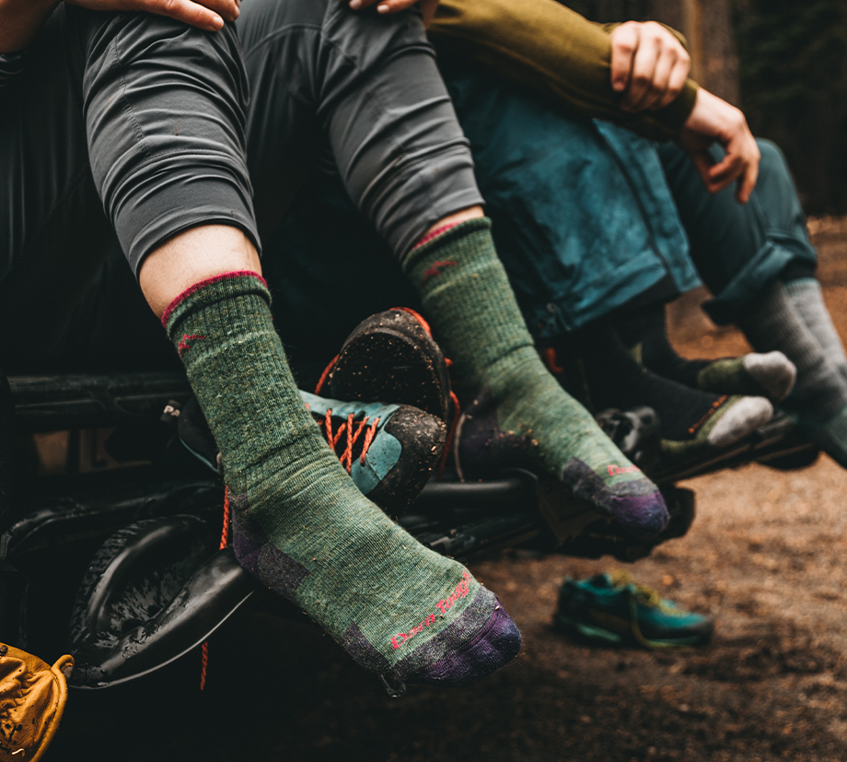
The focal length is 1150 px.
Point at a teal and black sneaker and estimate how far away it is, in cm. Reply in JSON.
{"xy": [627, 614], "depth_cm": 188.6}
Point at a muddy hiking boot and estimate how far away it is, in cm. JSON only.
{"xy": [354, 440], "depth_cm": 97.7}
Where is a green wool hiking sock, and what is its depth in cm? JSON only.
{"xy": [322, 508], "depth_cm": 90.5}
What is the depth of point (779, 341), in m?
1.556
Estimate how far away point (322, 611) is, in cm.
89.4
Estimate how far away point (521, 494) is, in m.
1.104
